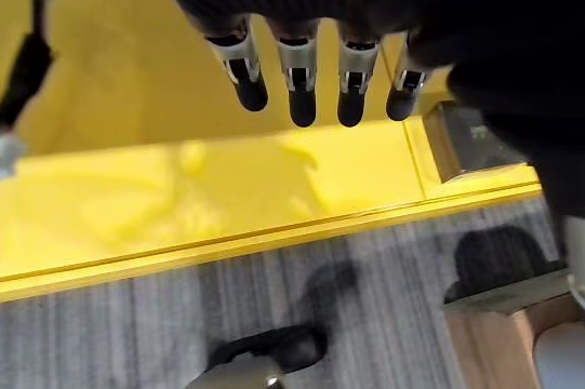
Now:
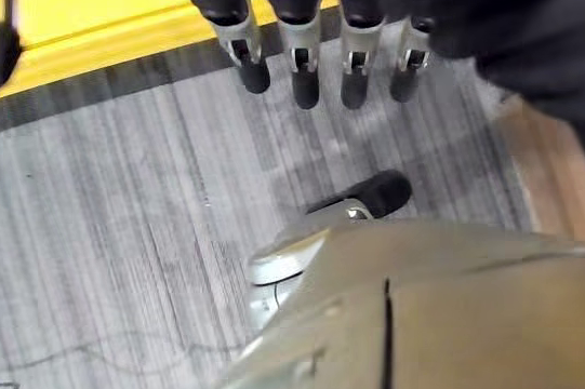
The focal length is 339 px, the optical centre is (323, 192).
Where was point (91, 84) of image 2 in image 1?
hidden
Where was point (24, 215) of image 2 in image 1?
out of view
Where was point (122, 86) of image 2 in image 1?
hidden
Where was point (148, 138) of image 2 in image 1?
[88, 324]
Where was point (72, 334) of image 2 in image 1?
out of view
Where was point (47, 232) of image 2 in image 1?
out of view
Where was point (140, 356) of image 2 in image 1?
out of view
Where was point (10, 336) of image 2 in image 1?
out of view
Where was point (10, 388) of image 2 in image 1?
out of view
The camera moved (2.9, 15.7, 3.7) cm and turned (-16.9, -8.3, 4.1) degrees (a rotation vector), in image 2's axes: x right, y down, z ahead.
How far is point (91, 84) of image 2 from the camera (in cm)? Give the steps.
In image 1: hidden, so can't triangulate
Depth by eye ≈ 61.7 cm
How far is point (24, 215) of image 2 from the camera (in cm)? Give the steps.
In image 1: out of view, so can't triangulate
Depth by eye ≈ 60.8 cm
